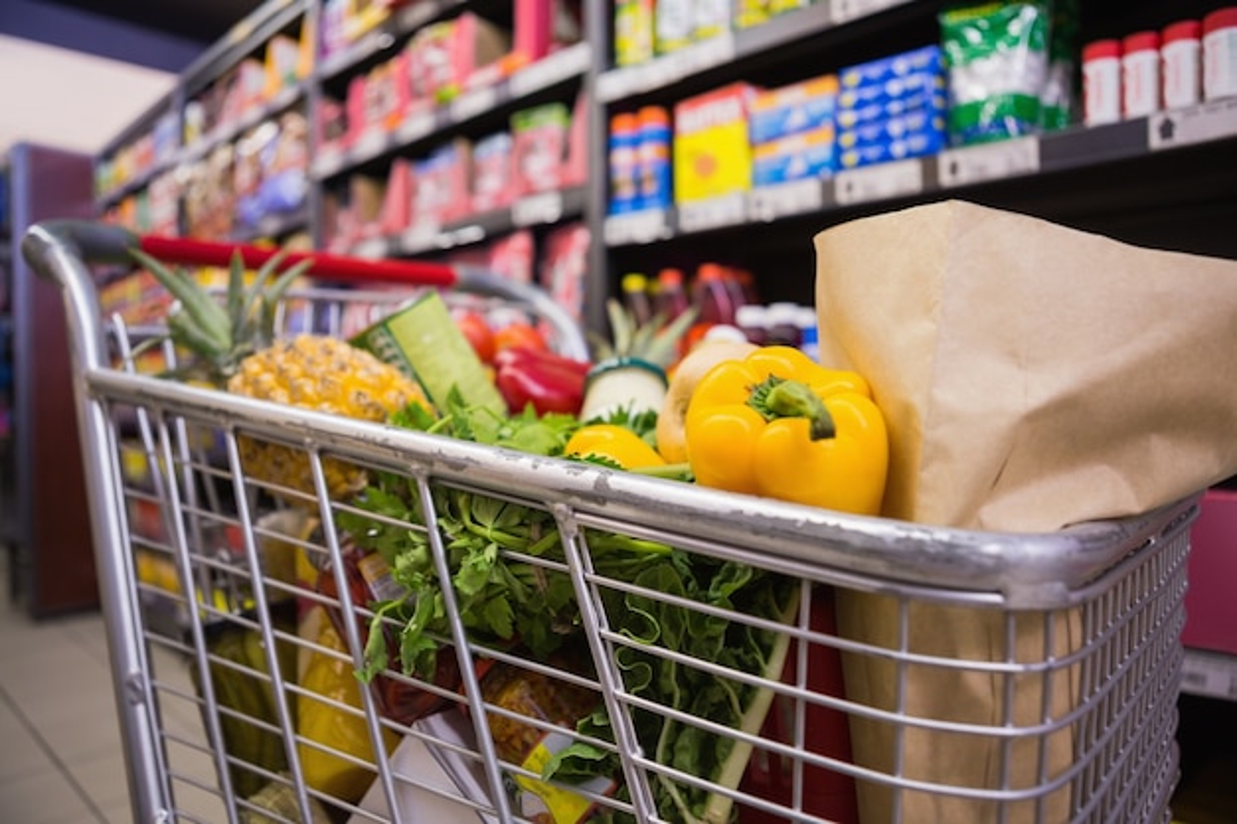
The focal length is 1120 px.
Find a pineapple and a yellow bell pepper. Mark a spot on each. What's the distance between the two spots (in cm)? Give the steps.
Pineapple: at (279, 368), depth ≈ 84.7 cm
Yellow bell pepper: at (789, 431), depth ≈ 54.3 cm
Gap in the image plane ≈ 34.1 cm
Depth gap = 84.7 - 54.3 = 30.4 cm
Total distance = sqrt(gap in the image plane^2 + depth gap^2) = sqrt(34.1^2 + 30.4^2) = 45.7 cm
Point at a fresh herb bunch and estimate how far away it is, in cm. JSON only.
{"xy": [479, 550], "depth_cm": 60.2}
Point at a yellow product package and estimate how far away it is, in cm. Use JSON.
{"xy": [334, 718], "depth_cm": 74.5}
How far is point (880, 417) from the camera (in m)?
0.553
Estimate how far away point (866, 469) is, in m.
0.544
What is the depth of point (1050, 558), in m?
0.458
